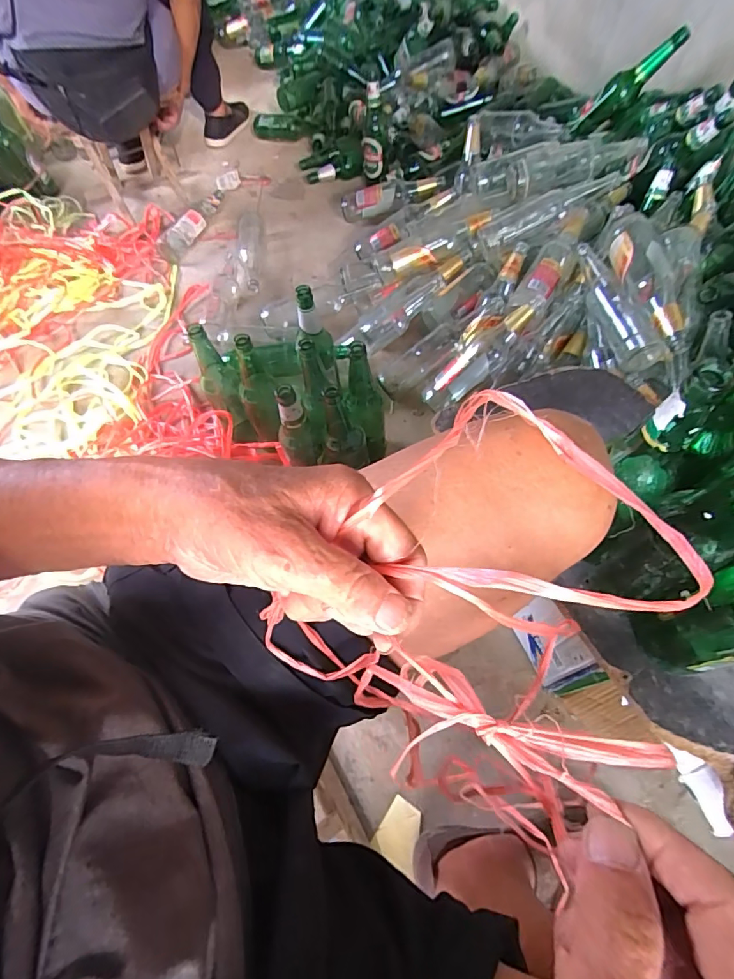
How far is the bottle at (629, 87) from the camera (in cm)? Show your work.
Edge pixels: (576, 136), (687, 26)
True size ≈ 34.0 cm
Apparent size = √((687 - 576)² + (136 - 26)²) = 156 px
Focal length ≈ 470 px
Distance = focal length · true size / apparent size = 470 · 34.0 / 156 = 102.4 cm
